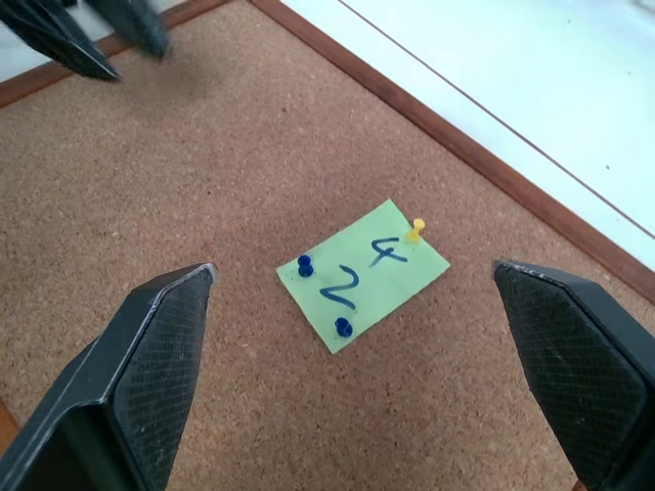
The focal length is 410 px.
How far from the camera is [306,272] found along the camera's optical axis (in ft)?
0.692

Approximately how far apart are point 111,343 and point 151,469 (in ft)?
0.073

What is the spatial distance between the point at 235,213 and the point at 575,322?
18.5 centimetres

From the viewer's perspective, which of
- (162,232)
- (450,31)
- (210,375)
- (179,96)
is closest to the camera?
(210,375)

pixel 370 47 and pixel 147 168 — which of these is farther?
pixel 370 47

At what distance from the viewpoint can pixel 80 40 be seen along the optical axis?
0.190m

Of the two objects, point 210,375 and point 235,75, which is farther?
point 235,75

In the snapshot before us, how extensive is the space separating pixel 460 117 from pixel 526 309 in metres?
0.219

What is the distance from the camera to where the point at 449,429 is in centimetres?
18.2

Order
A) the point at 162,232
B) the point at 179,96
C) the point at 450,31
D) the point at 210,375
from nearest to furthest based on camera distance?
1. the point at 210,375
2. the point at 162,232
3. the point at 179,96
4. the point at 450,31

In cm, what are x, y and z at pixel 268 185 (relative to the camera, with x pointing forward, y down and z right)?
(23.7, -3.5, -3.1)

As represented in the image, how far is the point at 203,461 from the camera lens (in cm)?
17.1

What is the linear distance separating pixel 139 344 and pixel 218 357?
0.132 meters

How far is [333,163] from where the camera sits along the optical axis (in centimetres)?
24.7

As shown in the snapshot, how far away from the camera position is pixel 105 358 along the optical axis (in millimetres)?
63

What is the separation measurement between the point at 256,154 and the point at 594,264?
20.6 centimetres

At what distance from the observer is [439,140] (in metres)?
0.258

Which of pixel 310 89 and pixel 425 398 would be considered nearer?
pixel 425 398

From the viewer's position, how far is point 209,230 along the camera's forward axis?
8.73 inches

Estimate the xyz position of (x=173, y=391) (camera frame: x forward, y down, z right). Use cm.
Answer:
(7.6, 2.8, -2.8)

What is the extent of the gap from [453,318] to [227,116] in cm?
18.5

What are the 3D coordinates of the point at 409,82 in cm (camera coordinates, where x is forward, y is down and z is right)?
(28.7, -11.7, 6.3)

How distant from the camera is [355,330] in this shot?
7.89 inches
